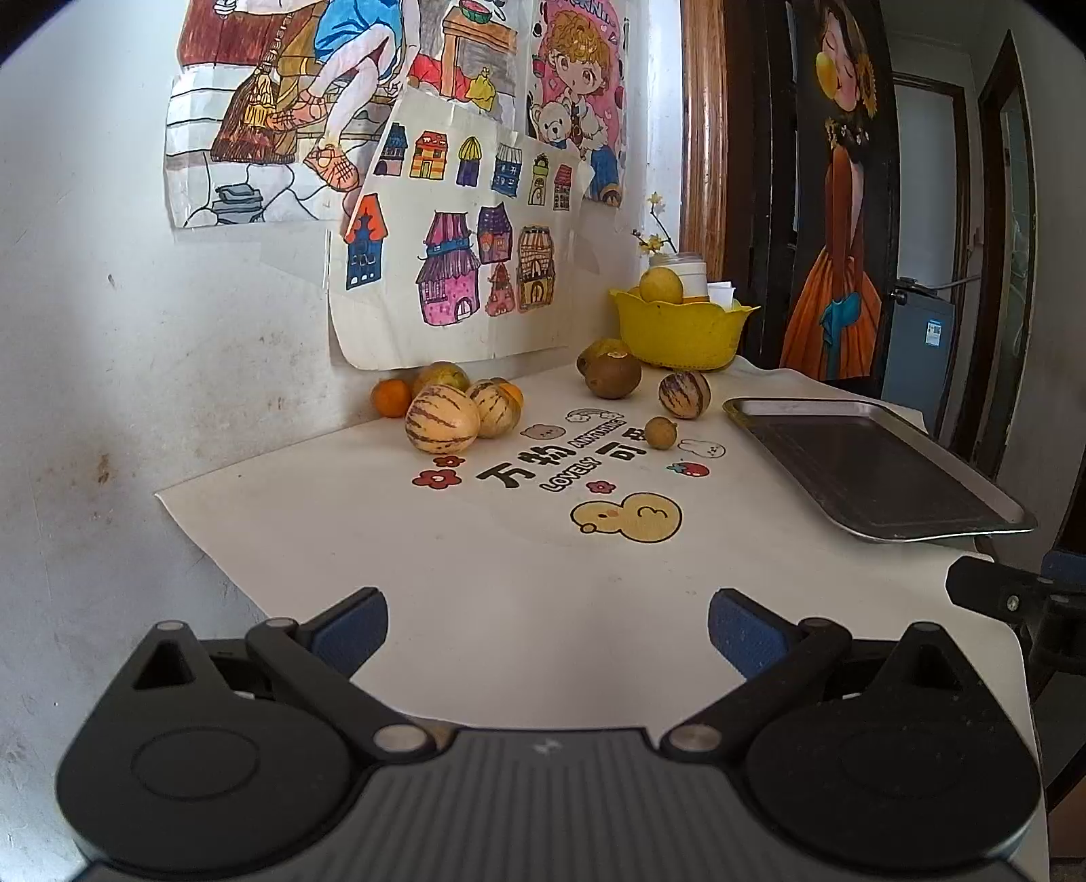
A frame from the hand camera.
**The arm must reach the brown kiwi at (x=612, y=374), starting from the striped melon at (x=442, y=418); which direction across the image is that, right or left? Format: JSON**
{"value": "right"}

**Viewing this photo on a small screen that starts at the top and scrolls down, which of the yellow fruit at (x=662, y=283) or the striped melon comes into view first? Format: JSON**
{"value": "the yellow fruit"}

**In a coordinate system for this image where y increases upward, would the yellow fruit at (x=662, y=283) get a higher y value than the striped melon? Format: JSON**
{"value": "yes"}

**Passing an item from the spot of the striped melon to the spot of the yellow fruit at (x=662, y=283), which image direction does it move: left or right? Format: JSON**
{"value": "right"}

